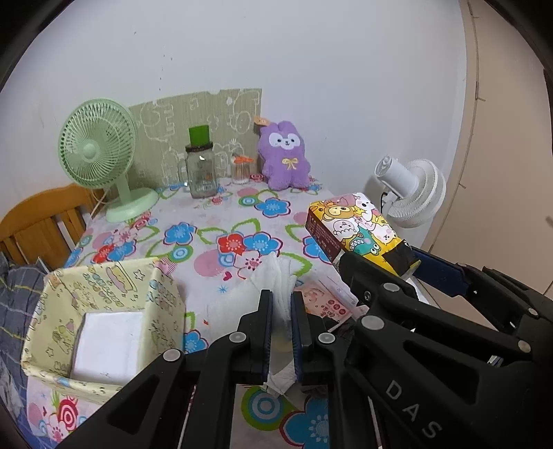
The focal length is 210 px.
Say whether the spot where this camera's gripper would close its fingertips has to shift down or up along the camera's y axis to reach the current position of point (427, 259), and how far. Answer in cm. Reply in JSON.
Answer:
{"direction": "up", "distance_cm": 2.3}

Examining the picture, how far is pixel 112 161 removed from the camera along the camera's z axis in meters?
0.331

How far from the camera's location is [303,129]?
2.061 ft

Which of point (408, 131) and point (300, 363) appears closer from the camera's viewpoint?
point (300, 363)

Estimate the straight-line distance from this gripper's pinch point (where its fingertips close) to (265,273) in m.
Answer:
0.018

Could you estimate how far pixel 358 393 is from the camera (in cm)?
4.7

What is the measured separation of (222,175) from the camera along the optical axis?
65.4 cm

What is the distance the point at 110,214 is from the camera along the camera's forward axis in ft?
1.457

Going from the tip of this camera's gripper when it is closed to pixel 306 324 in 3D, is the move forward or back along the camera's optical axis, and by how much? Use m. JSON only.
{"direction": "back", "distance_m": 0.046}

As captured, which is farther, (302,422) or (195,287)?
(195,287)

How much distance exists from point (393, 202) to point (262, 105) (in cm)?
57.5

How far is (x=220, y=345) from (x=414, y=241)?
1418 mm

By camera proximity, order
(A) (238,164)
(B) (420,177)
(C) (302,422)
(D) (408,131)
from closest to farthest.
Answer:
1. (C) (302,422)
2. (A) (238,164)
3. (B) (420,177)
4. (D) (408,131)

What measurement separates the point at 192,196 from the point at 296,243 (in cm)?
31.8

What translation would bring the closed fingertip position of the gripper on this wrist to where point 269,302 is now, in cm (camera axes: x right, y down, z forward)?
(-0.4, -0.4, -2.8)

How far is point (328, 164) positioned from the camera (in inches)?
28.79

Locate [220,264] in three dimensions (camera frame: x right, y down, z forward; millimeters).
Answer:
(-97, 38, 343)

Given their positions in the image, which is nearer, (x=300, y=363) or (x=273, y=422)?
(x=300, y=363)

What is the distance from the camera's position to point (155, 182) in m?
0.591

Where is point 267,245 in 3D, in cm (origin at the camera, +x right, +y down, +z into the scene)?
(-1.9, 0.7, 38.4)

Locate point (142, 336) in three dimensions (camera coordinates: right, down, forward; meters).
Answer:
(-0.110, 0.077, 0.134)

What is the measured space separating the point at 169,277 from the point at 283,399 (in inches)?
7.30

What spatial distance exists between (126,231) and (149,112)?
1.179 ft

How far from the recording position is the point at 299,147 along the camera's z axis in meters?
0.561

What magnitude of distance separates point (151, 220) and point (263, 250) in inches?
11.67

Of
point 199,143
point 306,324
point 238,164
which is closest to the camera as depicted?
point 306,324

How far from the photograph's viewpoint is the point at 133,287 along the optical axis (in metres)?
0.218
